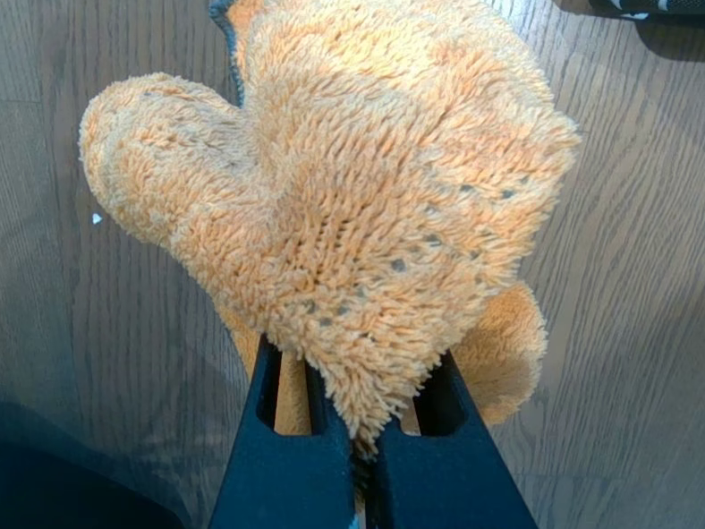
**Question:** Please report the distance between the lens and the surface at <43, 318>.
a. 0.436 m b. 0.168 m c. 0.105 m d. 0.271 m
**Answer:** a. 0.436 m

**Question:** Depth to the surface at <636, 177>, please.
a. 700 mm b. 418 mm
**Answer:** b. 418 mm

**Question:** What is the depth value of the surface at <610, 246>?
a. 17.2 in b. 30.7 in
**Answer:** a. 17.2 in

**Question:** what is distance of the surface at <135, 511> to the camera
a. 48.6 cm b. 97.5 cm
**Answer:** a. 48.6 cm

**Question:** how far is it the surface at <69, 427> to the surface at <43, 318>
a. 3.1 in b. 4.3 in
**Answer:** b. 4.3 in

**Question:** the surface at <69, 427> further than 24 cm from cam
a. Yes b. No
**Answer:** a. Yes

